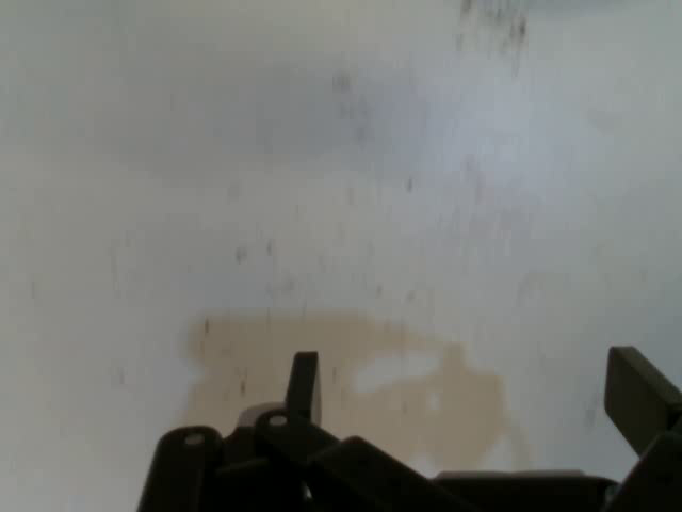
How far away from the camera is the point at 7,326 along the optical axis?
33.0 cm

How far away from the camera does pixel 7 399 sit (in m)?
0.333
